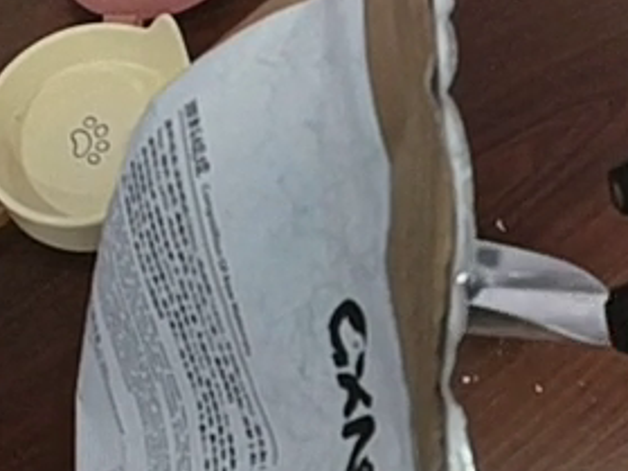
Pixel (205, 1) nearer to the lens than pixel (280, 43)? Write 1 for yes and 0 for no.
Answer:
0
If you stretched a string from pixel (185, 334) straight to pixel (205, 1), how long would it be in mm? Roughly is fine.
Answer:
362 millimetres.
How far is pixel (185, 334) from where the picture was taken in mm? Roughly is fine.
Answer:
197 millimetres.
Depth of pixel (512, 251) from the viewer in mm? Roughly is fine.
Answer:
424 millimetres.
Is pixel (32, 438) or pixel (595, 258) the nearer one?
Answer:
Pixel (32, 438).
Find the depth of pixel (271, 116). [mm] Roughly is fine.
Answer:
168 millimetres.
